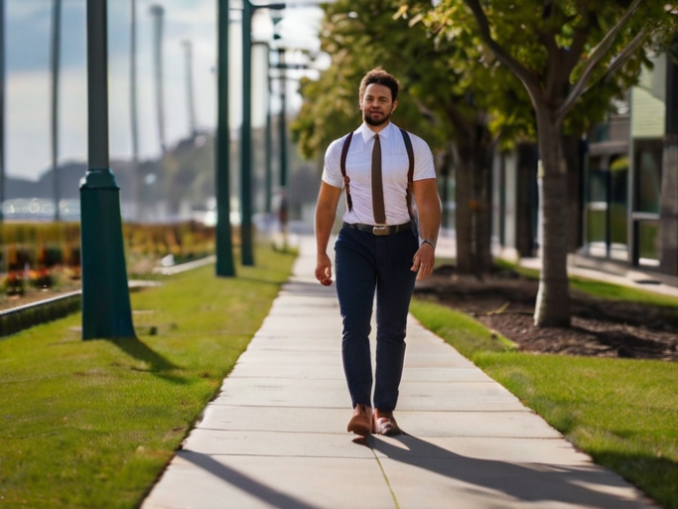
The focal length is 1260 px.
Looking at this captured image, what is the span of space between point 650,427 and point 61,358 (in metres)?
4.95

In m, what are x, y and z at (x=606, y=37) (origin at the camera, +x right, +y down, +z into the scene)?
(2.42, -1.97, 11.41)

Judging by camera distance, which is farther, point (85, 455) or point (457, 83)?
point (457, 83)

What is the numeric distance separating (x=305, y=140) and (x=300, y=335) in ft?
61.1

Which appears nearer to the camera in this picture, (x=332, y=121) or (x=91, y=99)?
(x=91, y=99)

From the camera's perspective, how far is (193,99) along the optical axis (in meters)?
30.1

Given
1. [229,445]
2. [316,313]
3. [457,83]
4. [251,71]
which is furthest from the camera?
[251,71]

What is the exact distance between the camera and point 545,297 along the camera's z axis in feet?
43.0

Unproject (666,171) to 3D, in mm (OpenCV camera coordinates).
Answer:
(5461, -1382, 20947)

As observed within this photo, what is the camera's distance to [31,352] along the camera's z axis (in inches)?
425

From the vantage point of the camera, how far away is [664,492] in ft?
18.3

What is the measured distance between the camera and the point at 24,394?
8106 millimetres

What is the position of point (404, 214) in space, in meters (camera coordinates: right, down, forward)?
(0.36, -0.22, 6.89)

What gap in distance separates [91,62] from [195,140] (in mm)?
21928

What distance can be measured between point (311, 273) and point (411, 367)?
45.5 feet

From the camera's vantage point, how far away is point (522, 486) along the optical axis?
5.82 metres

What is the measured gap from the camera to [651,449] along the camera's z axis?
21.2 feet

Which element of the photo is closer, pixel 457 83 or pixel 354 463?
pixel 354 463

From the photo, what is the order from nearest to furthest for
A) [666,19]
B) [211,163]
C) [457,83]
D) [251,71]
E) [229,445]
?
1. [229,445]
2. [666,19]
3. [457,83]
4. [251,71]
5. [211,163]

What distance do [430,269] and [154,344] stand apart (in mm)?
5093

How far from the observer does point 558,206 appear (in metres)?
13.0

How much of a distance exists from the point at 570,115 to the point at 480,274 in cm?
701

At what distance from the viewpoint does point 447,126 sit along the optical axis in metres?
20.4
